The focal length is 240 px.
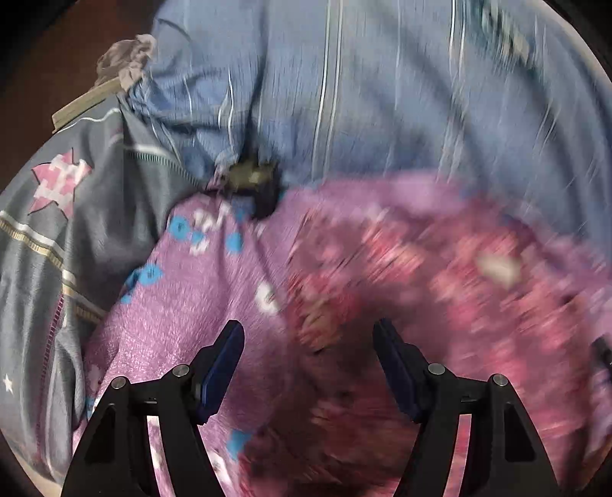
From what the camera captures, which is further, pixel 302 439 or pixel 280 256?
pixel 280 256

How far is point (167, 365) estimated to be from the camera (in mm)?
179

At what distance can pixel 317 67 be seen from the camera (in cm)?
21.2

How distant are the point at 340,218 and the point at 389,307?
12.5 centimetres

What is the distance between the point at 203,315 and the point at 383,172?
0.25m

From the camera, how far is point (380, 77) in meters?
0.20

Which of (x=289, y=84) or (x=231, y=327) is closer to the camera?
(x=231, y=327)

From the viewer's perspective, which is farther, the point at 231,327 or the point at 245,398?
the point at 245,398

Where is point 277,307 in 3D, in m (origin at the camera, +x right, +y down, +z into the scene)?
(-0.028, 0.044, 0.221)

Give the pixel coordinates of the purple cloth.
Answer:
[172, 325]

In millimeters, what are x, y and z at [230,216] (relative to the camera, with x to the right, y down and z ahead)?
(-97, -56, 288)

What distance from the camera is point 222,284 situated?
0.772 ft

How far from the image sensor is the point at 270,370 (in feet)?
0.61

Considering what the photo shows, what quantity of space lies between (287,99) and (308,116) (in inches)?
1.35

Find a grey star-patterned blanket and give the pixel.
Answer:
[57,229]

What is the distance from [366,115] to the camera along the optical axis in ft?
0.76

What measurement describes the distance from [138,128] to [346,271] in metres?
0.37

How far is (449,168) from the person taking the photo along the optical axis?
23.9cm

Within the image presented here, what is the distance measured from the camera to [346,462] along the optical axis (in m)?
0.13
